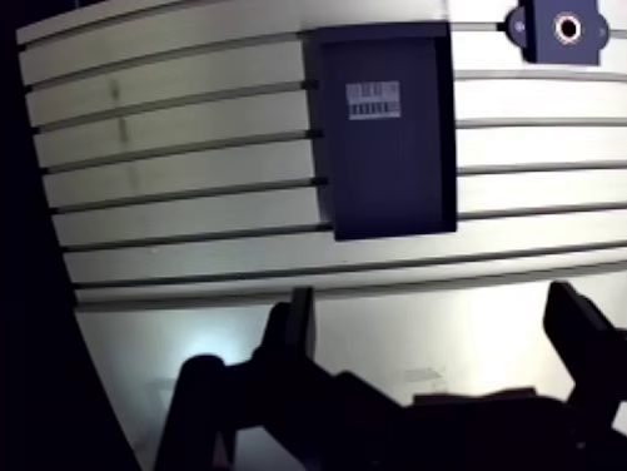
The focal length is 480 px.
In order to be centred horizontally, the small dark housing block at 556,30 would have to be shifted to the left.
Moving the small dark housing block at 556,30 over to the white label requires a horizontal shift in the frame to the left.
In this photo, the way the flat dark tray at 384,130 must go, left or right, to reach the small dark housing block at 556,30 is right.
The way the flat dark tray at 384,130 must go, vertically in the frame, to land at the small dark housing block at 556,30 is up.
